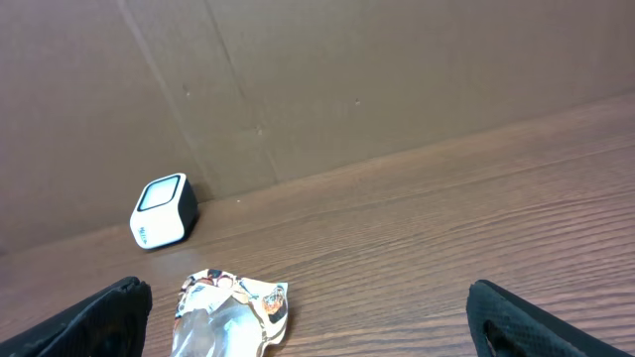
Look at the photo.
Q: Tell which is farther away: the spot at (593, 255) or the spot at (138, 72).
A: the spot at (138, 72)
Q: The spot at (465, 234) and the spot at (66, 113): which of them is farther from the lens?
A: the spot at (66, 113)
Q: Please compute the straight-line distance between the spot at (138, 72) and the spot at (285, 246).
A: 42.6 cm
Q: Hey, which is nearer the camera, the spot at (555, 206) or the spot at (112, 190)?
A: the spot at (555, 206)
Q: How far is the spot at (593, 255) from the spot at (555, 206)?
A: 8.2 cm
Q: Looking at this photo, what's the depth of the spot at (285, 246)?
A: 45.6 cm
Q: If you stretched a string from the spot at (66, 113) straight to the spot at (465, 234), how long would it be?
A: 74.5 cm
